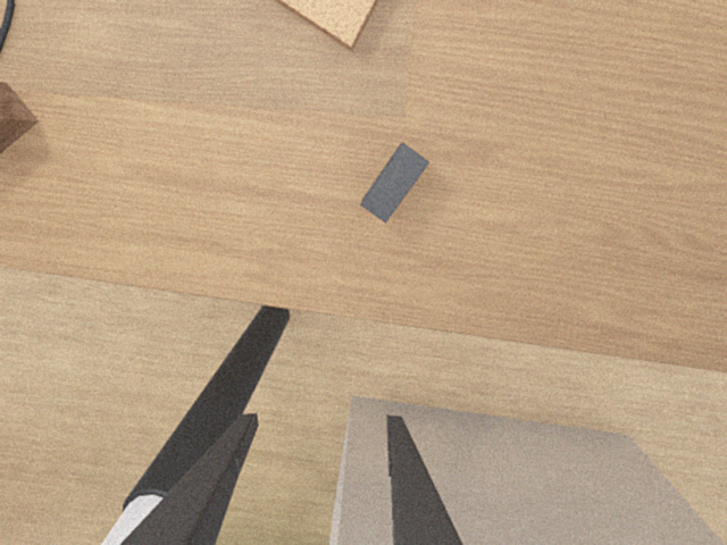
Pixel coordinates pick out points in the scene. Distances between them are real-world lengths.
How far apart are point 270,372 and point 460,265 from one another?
93.3 centimetres

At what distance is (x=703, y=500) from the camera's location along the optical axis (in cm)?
131.4

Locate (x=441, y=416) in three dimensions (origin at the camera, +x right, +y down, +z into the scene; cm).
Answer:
(23.6, 43.6, 119.1)

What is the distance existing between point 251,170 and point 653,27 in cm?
39.6

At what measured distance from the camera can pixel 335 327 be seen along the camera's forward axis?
3.798ft

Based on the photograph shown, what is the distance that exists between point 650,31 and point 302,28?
315 mm

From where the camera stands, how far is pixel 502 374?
1.189 metres

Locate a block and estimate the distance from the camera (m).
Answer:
(394, 182), 0.358 m

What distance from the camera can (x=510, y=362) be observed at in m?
1.176

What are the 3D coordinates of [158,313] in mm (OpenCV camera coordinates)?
(-606, 122, 1161)

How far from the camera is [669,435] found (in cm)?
123.9

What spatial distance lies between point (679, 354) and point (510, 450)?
29.79 inches

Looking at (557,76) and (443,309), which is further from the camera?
(443,309)

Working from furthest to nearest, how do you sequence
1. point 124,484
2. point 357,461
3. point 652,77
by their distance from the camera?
point 124,484, point 357,461, point 652,77

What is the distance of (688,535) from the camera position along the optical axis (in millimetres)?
908

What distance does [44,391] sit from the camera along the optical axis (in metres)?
1.257

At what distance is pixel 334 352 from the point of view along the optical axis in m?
1.183

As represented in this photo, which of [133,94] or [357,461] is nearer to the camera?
[133,94]
